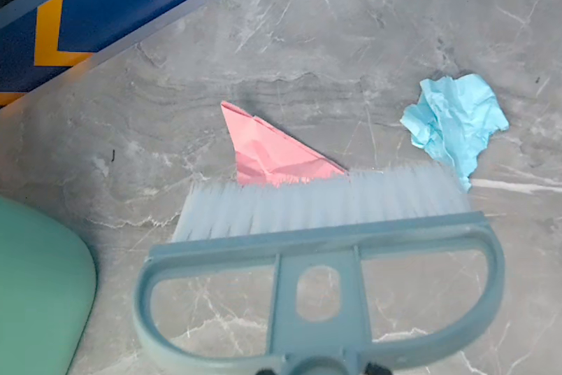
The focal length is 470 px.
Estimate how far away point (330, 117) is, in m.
0.351
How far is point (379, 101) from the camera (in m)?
0.345
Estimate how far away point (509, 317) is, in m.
0.270
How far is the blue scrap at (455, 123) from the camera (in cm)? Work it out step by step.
Real size ≈ 5.9 cm
Opposite edges: (428, 154), (488, 86)
Size in pixels = √((488 - 428)² + (154 - 86)²) = 91 px
Distance = focal length · real size / size in pixels = 470 · 5.9 / 91 = 30.5 cm
